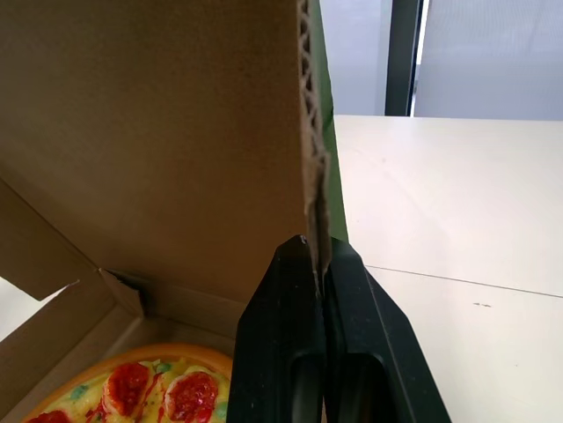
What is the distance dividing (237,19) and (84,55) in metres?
0.057

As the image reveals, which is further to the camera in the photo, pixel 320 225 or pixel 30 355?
pixel 30 355

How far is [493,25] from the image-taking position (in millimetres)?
650

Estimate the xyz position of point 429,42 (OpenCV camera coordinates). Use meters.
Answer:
(0.304, -0.353, 0.708)

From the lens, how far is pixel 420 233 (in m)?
0.344

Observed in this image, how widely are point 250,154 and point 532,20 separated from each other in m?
0.774

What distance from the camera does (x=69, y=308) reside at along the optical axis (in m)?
0.261

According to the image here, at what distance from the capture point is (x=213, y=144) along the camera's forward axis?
0.109 metres

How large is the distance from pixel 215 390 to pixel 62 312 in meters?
0.139

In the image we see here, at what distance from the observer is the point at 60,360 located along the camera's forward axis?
0.258m

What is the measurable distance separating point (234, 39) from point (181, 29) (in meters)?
0.015

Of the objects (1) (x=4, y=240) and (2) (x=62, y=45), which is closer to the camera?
(2) (x=62, y=45)

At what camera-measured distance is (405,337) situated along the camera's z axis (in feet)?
0.206

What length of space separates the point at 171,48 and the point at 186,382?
7.70 inches

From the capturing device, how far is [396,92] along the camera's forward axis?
2.419ft

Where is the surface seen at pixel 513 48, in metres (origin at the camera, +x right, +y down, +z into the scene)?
(0.443, -0.318, 0.657)

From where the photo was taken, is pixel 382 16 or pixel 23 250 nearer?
pixel 23 250

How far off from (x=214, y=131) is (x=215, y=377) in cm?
17.1

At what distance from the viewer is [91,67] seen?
0.349ft

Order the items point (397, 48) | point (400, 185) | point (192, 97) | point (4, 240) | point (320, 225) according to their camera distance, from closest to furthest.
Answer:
point (320, 225) → point (192, 97) → point (4, 240) → point (400, 185) → point (397, 48)

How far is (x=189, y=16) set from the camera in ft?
0.268

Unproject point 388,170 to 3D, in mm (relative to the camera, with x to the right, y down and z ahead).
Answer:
(138, -56, 453)

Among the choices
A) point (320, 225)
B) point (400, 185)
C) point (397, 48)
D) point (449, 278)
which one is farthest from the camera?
point (397, 48)
